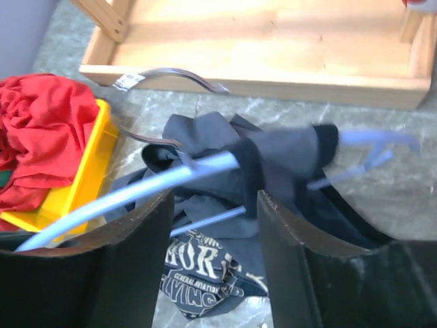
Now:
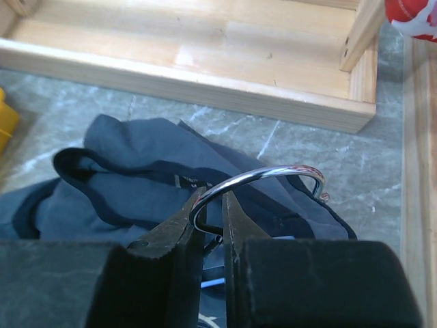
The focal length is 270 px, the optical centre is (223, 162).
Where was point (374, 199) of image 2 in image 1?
[433, 178]
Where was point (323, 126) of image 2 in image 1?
[376, 105]
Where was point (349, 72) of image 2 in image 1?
[410, 43]
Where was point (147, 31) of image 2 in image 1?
[208, 36]
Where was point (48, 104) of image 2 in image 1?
[139, 110]
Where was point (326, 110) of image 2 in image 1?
[373, 90]
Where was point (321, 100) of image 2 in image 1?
[366, 82]
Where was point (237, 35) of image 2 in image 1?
[288, 24]
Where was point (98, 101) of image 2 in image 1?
[173, 103]
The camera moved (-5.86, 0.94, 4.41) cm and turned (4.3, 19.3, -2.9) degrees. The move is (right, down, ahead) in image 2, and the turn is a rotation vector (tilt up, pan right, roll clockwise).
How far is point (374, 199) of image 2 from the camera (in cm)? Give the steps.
In image 1: (433, 178)
Lens distortion: small
With the camera's turn undone = (433, 178) rotated by (-4.3, -19.3, 2.9) degrees = (313, 201)
Shift in x = 313 - 374 = -61 px
Pixels from centre = 313 - 223 = 90 px
Depth = (focal length * move right - pixels from centre * move ahead) / shift = (270 * (-5.86) - 90 * 4.41) / (-61) = (-1582.2 - 396.9) / (-61) = -1979.1 / (-61) = 32.4 cm
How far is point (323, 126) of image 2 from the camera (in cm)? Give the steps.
In image 1: (376, 105)
Lens distortion: small
With the camera's turn undone = (376, 105) rotated by (-4.3, -19.3, 2.9) degrees = (273, 136)
Shift in x = 273 - 323 = -50 px
Pixels from centre = 273 - 223 = 50 px
Depth = (focal length * move right - pixels from centre * move ahead) / shift = (270 * (-5.86) - 50 * 4.41) / (-50) = (-1582.2 - 220.5) / (-50) = -1802.7 / (-50) = 36.1 cm
